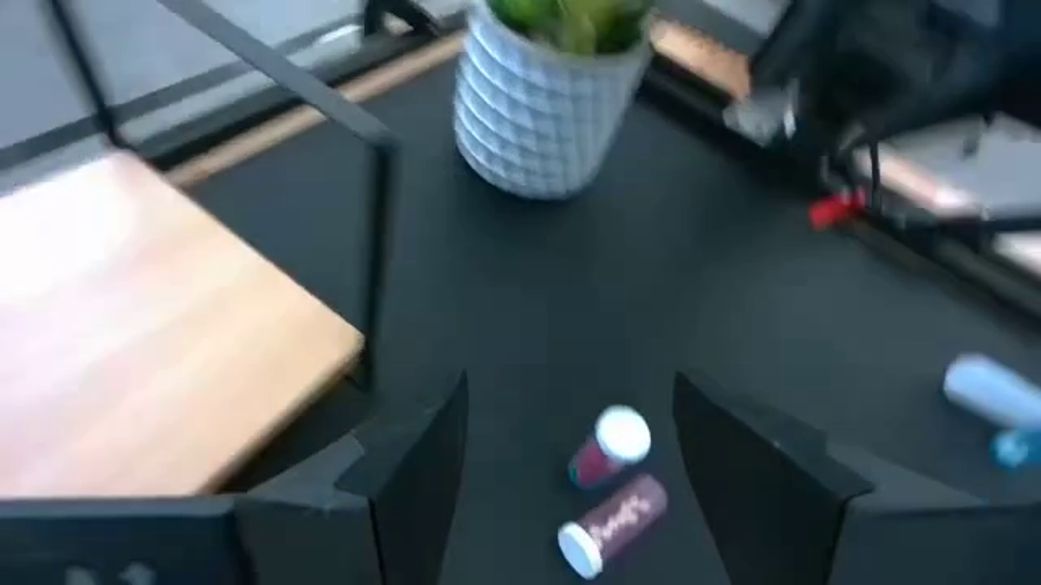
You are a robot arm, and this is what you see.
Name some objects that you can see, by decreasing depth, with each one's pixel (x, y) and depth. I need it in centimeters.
1. wooden board: [698, 52], 64.2 cm
2. light blue bottle: [978, 384], 40.5 cm
3. white plant pot: [532, 121], 37.0 cm
4. purple tube: [604, 532], 27.7 cm
5. purple tube: [620, 439], 26.0 cm
6. wooden board: [147, 350], 24.7 cm

